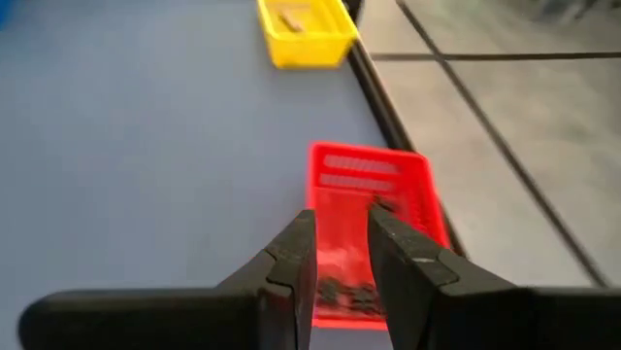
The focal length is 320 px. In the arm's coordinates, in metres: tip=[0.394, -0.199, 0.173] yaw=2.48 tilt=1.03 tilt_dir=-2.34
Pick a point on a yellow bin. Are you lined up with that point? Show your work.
Yellow bin: pixel (309, 27)
Going straight down, the gripper lands at: (282, 331)
Error right in the image: about 0.012 m
Error up in the image: about 0.415 m
Image right, in the arm's axes = (cos(yaw), sin(yaw)) = (cos(2.48), sin(2.48)) = (-0.789, 0.614)
Image up, in the arm's axes = (-sin(yaw), cos(yaw)) = (-0.614, -0.789)
Move = error right * image right + error up * image up = 0.012 * (-0.789, 0.614) + 0.415 * (-0.614, -0.789) = (-0.264, -0.320) m
New position = tip + move = (0.394, -0.199) + (-0.264, -0.320) = (0.130, -0.519) m
Length of the move = sqrt((-0.264)^2 + (-0.320)^2) = 0.415 m
Lined up (within 0.02 m)? 0.415 >= 0.02, so no
